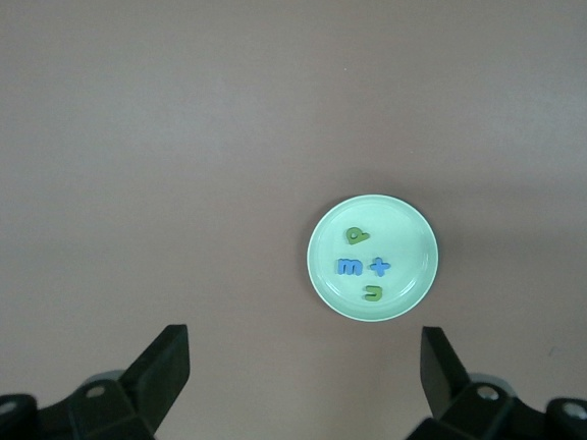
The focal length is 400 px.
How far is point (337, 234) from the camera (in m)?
0.62
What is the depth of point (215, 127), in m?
0.60
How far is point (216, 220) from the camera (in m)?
0.62
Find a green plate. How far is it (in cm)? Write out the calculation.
Position in the image: (372, 246)
Opposite edges: (327, 303), (418, 212)
Apparent size = sqrt((418 - 327)^2 + (303 - 212)^2) = 129 px
Physical size: about 20.0 cm
Distance = focal length * physical size / apparent size = 400 * 20.0 / 129 = 62.0 cm
